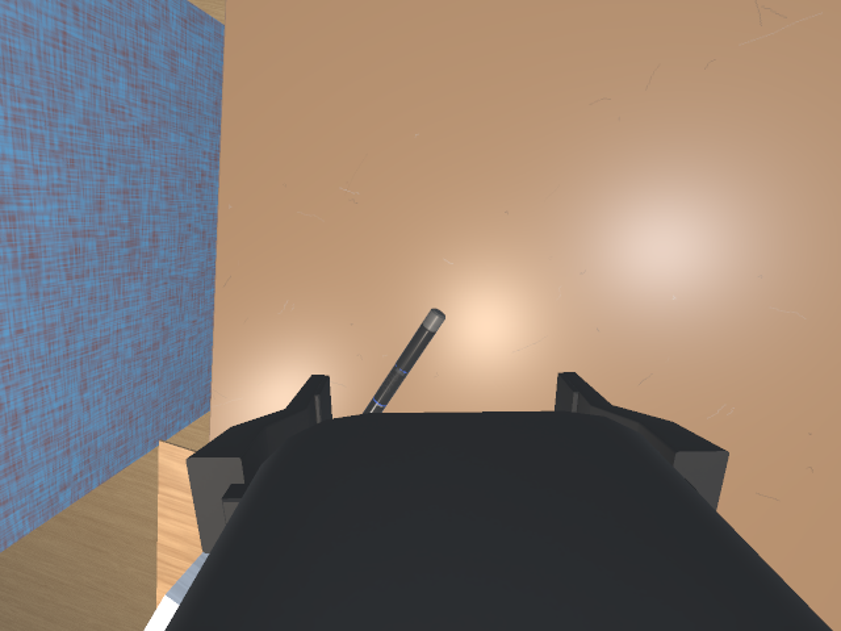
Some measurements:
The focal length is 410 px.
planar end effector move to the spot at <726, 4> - Right: 11.1 cm, up: 14.4 cm
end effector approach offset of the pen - 6.3 cm
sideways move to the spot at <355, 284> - Left: 4.2 cm
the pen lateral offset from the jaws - Left: 1.5 cm
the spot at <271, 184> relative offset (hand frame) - Left: 8.5 cm, up: 7.9 cm, forward: 8.9 cm
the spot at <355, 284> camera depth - 21.7 cm
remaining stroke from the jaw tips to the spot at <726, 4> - 4.8 cm
